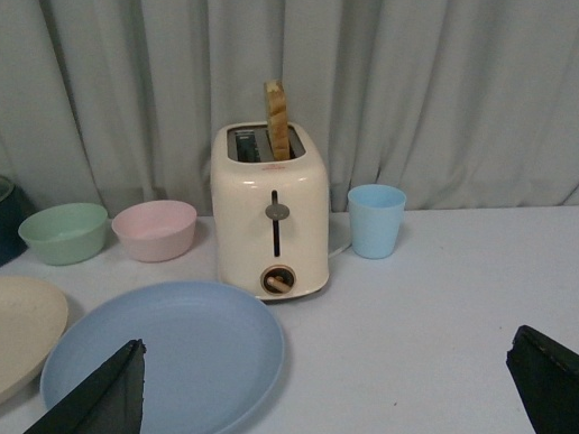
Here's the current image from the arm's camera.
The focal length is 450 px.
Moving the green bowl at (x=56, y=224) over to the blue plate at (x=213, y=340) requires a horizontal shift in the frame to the right.
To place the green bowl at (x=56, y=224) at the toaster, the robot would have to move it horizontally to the right in the image.
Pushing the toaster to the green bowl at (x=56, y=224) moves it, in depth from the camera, farther
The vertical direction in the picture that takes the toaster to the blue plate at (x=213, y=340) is down.
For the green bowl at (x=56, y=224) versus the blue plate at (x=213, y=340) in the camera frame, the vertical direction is up.
